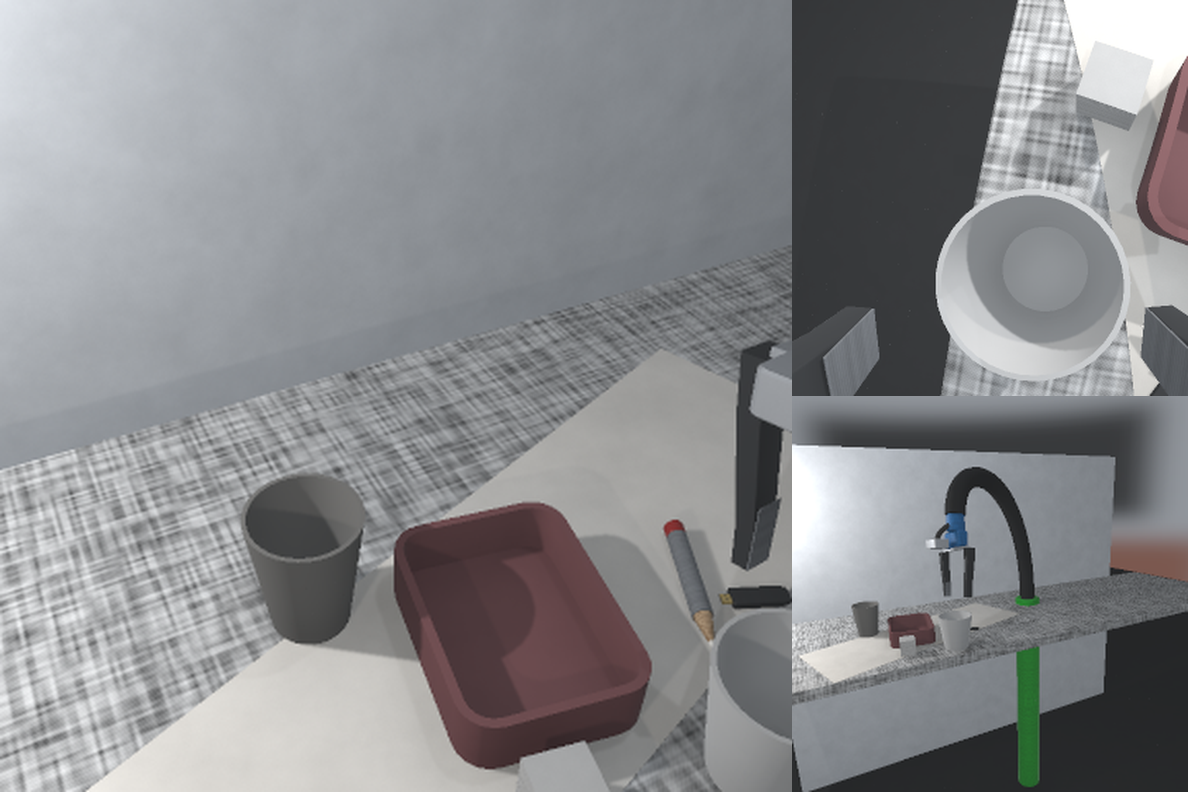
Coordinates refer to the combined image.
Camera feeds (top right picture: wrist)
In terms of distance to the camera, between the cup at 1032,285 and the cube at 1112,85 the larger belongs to the cup.
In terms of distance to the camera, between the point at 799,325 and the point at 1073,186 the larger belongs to the point at 799,325.
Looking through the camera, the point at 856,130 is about 120.4 cm away.
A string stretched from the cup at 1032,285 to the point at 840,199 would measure 107.6 cm.
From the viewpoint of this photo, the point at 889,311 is 112.7 cm away.
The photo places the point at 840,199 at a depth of 119.5 cm.
